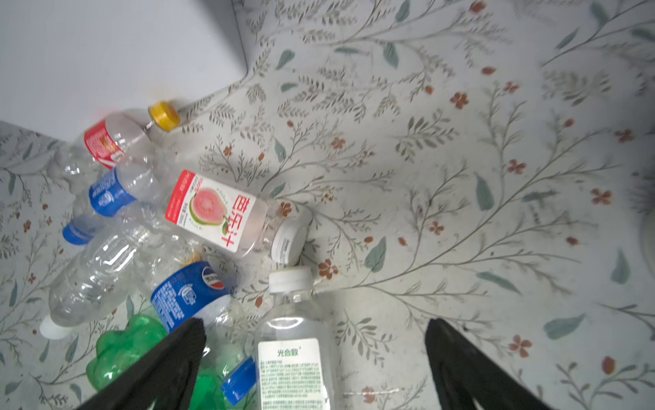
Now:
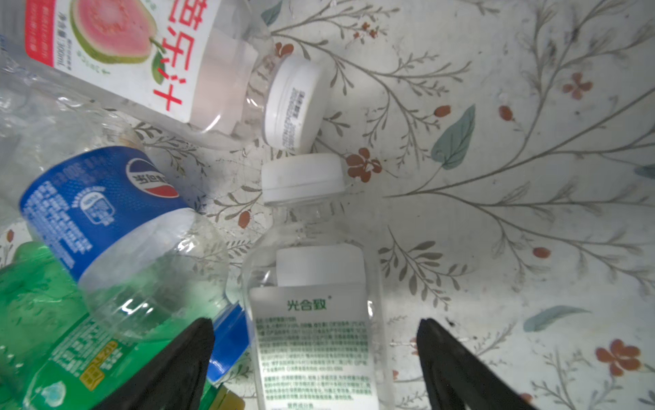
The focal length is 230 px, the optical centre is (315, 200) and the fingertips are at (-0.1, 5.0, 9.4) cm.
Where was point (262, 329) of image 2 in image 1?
[263, 369]
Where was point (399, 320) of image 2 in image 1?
[353, 374]
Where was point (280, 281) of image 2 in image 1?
[275, 338]
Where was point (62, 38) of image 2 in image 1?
[183, 212]
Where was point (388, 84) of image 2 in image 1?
[339, 225]
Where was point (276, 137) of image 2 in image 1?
[276, 258]
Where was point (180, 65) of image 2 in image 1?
[235, 227]
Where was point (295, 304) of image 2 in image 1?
[282, 352]
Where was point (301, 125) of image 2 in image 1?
[288, 254]
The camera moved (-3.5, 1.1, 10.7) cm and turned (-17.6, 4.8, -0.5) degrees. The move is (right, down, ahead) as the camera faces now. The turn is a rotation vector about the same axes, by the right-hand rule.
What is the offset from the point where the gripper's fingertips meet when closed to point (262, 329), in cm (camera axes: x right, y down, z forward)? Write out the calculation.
Same point in image 1: (263, 369)
Lens distortion: small, but non-square pixels can throw off triangulation
Depth ≈ 10.2 cm
Right of the camera ≈ -2.3 cm
Down from the camera ≈ 5.4 cm
From the fingertips = (right, down, depth) − fingertips = (-2.3, 5.4, 10.2) − (-0.1, 5.0, 9.4) = (-2.2, 0.4, 0.8) cm
Would the fingertips close on that exact spot? maybe
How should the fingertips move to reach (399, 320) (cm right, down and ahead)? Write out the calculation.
Same point in image 1: (353, 374)
Lens distortion: small
With the camera's turn undone = (353, 374) rotated by (17.6, -4.8, 0.5) degrees = (328, 281)
Shift in x = 328 − 399 = -71 px
Pixels from centre = 328 − 315 = 13 px
Depth = (focal length × move right − pixels from centre × move ahead) ÷ shift = (230 × (-3.5) − 13 × 10.7) ÷ (-71) = (-805 − 139.1) ÷ (-71) = -944.1 ÷ (-71) = 13.3 cm
Right of the camera ≈ 4.9 cm
Down from the camera ≈ 6.5 cm
From the fingertips = (right, down, depth) − fingertips = (4.9, 6.5, 13.3) − (-0.1, 5.0, 9.4) = (5.0, 1.5, 3.9) cm
Would the fingertips close on that exact spot? no
